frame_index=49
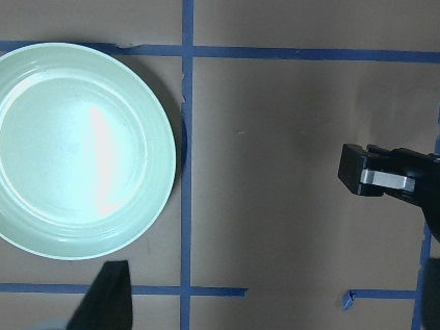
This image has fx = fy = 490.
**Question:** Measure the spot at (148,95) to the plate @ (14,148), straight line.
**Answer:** 13.6 cm

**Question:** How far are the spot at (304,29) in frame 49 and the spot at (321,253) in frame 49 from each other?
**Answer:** 21.5 cm

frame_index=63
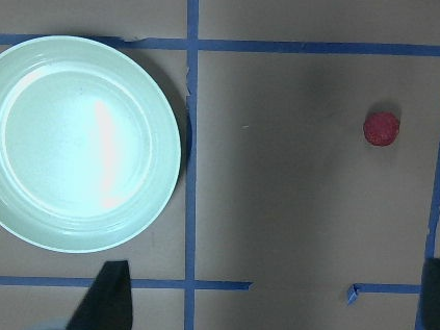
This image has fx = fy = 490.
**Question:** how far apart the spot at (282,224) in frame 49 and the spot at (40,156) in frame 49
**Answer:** 23.4 cm

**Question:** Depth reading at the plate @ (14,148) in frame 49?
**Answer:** 45.1 cm

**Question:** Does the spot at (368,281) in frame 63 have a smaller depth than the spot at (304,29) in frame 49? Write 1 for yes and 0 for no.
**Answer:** 0

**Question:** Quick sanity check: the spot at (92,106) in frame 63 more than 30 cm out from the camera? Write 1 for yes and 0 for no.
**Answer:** 1

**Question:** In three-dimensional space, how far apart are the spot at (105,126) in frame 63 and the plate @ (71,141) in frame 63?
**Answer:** 3.5 cm

